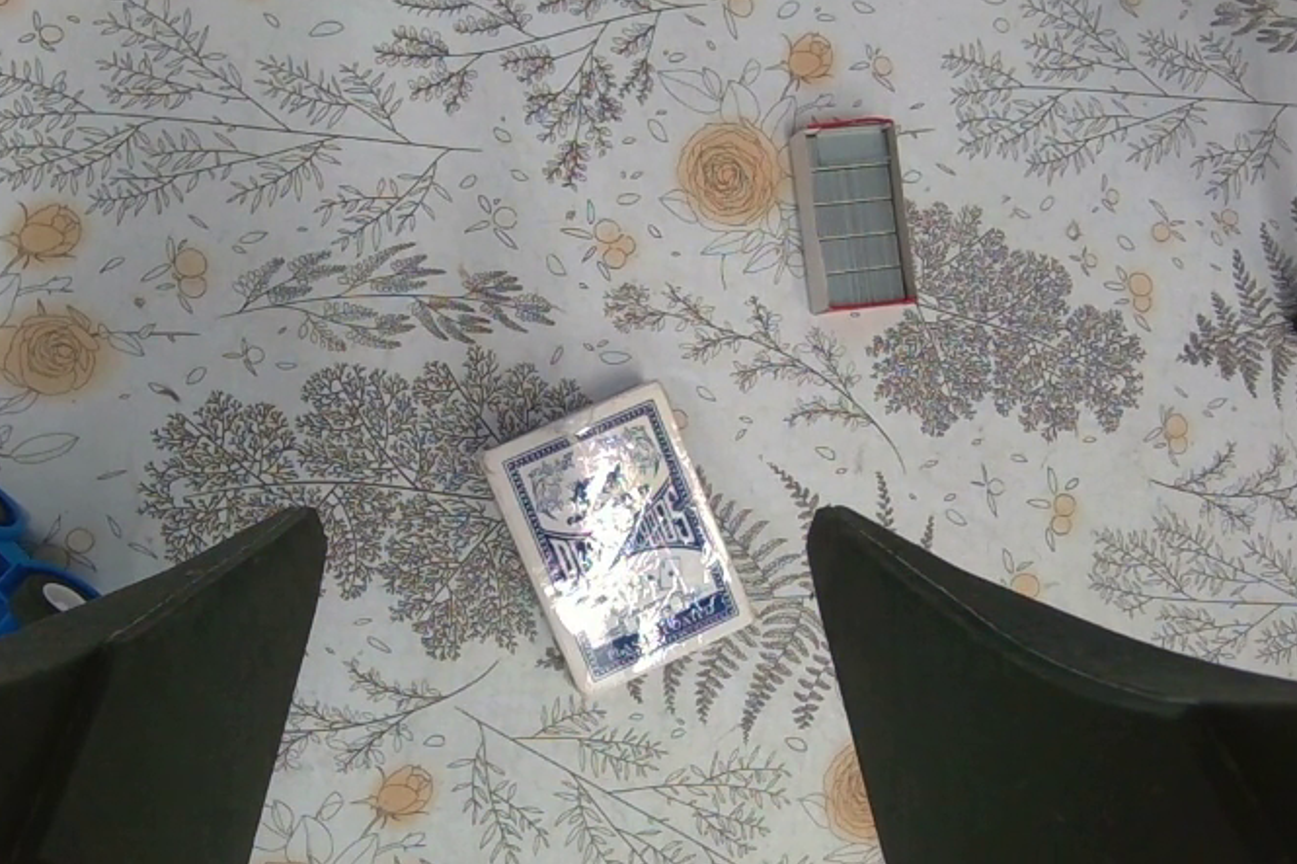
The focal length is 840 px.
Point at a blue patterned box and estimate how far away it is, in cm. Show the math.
Location: (599, 496)
Endpoints: (568, 418), (671, 658)
Apparent size = √((671 - 568)² + (658 - 418)²) = 261 px
Physical size ≈ 8.9 cm
Distance = focal length · physical size / apparent size = 840 · 8.9 / 261 = 28.6 cm
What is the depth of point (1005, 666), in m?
0.083
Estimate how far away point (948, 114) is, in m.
0.325
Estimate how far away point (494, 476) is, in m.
0.275
